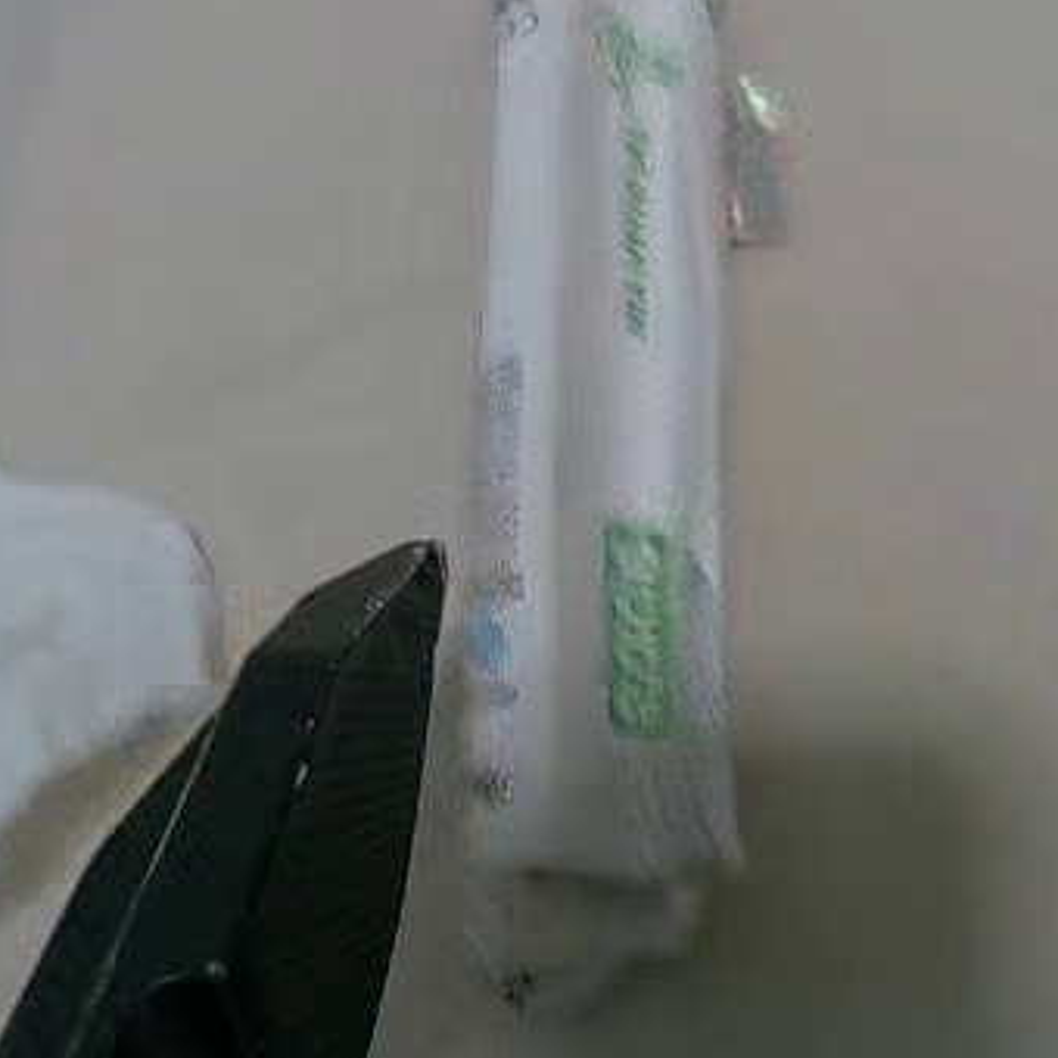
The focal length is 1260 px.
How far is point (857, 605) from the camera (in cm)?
13.1
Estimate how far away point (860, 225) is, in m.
0.155
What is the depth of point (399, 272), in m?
0.159
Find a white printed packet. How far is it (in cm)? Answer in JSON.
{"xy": [599, 826], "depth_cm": 11.8}
